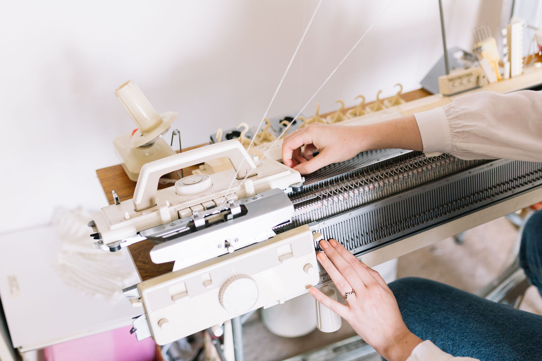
I'm wondering whether the numbered dial at (238,294) is less wide than 1 inch. (yes/no) -> No.
Which one's further back, the numbered dial at (238,294) or the gathered cuff at (434,131)? -> gathered cuff
